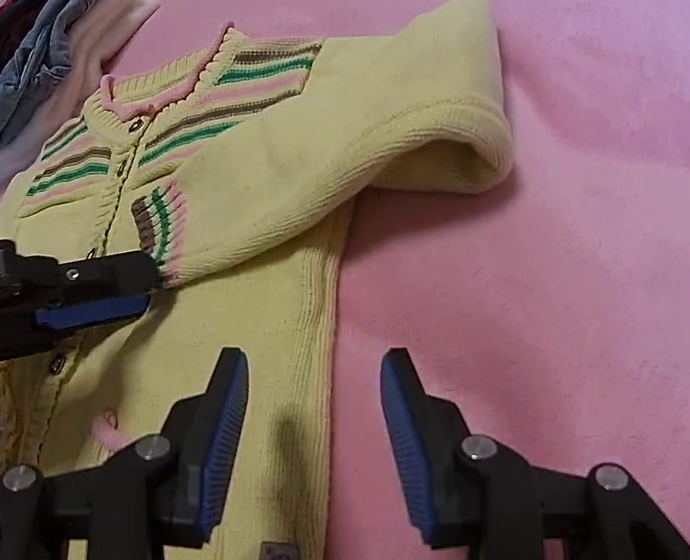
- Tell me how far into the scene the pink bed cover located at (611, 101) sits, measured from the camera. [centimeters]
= 15.7
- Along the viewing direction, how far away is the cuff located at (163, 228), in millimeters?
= 218
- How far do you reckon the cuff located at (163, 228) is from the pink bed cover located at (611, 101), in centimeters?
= 22.0
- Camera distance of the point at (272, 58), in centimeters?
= 25.1
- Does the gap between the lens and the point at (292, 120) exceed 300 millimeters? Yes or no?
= No.
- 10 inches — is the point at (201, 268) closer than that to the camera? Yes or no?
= Yes.
